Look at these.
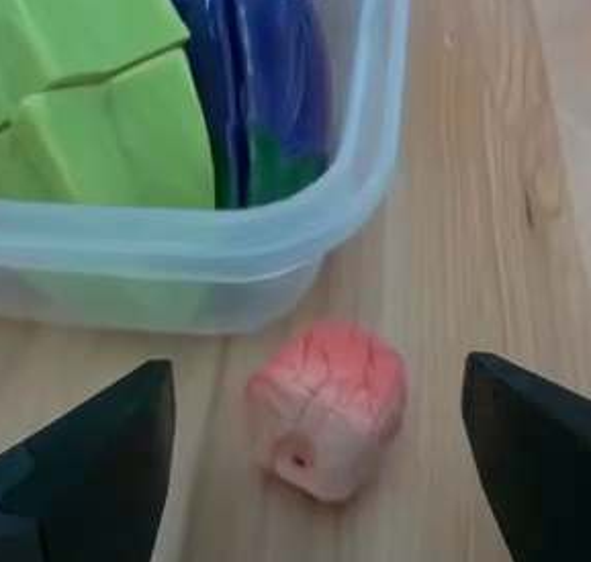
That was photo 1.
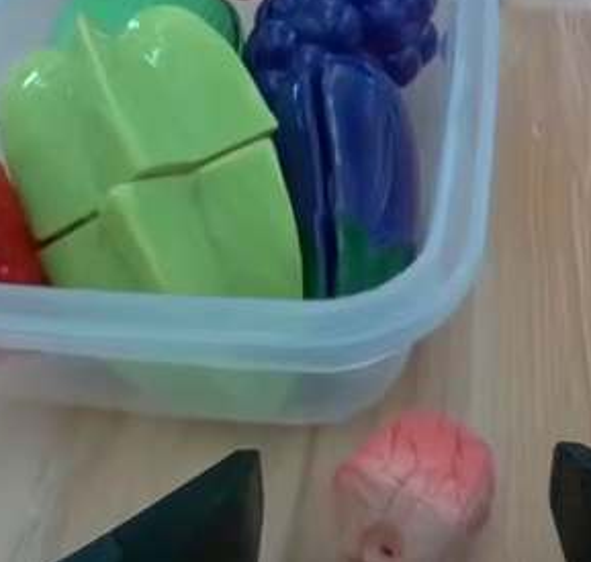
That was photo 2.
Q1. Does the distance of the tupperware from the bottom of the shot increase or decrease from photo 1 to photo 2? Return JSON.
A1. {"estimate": "decrease"}

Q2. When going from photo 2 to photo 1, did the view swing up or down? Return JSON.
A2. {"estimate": "down"}

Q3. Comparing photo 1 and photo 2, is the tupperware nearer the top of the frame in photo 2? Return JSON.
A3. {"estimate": "no"}

